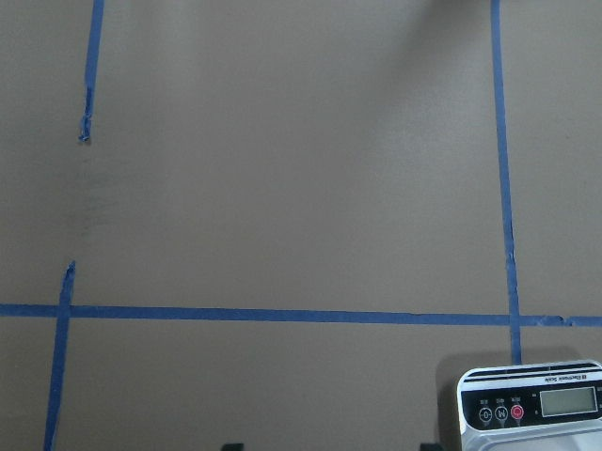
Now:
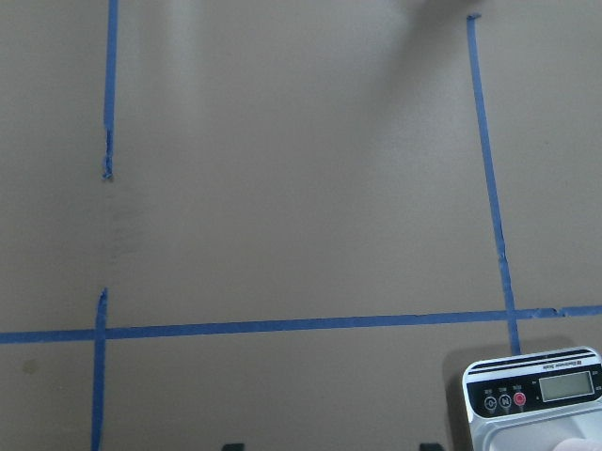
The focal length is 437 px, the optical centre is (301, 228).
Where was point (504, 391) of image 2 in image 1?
[501, 402]
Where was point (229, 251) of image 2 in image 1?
[213, 230]
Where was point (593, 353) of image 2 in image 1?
[599, 368]
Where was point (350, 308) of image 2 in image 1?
[341, 302]
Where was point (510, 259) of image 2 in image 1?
[518, 261]
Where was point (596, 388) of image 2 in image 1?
[600, 406]
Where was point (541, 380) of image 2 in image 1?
[542, 393]
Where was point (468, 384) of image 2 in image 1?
[463, 393]
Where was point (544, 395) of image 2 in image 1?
[543, 409]
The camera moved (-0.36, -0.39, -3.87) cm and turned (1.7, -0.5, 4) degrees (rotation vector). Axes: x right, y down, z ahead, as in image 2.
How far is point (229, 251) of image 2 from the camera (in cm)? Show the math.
Match in image 1: (213, 230)
Lens distortion: small
Corrected for the turn = (213, 230) rotated by (-1.7, 0.5, -4) degrees = (218, 249)
Disparity in x = 218 - 229 = -11 px
Pixels from centre = 218 - 301 = -83 px
Depth = (focal length * move right - pixels from centre * move ahead) / disparity = (437 * (-0.36) - (-83) * (-3.87)) / (-11) = (-157.32 - 321.21) / (-11) = -478.53 / (-11) = 43.5 cm
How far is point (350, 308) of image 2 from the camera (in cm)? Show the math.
Match in image 1: (341, 302)
Lens distortion: small
Corrected for the turn = (341, 302) rotated by (-1.7, 0.5, -4) degrees = (351, 312)
Disparity in y = 312 - 308 = 4 px, too small to triangulate
Depth by eye: about 43.3 cm
